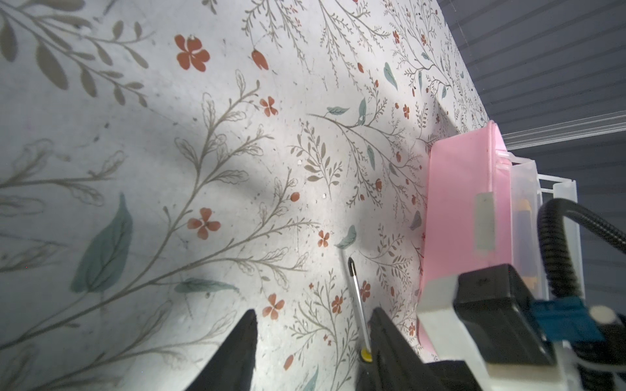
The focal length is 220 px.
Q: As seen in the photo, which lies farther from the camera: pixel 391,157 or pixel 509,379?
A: Pixel 391,157
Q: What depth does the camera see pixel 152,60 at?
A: 99 mm
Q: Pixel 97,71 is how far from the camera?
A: 86 mm
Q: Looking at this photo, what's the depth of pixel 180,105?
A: 105 mm
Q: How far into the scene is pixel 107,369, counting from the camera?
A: 84 mm
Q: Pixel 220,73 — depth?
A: 119 mm
